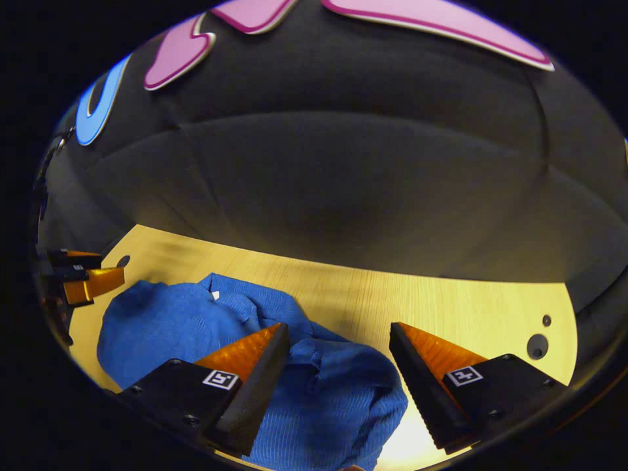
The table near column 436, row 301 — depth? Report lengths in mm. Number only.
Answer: 230
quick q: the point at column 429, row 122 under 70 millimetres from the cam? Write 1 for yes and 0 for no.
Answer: 0
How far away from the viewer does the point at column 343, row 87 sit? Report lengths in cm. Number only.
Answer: 10.6
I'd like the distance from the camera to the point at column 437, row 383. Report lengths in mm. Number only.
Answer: 59
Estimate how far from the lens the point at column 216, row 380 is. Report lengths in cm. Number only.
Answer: 6.4
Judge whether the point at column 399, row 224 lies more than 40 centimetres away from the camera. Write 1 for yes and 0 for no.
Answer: 0
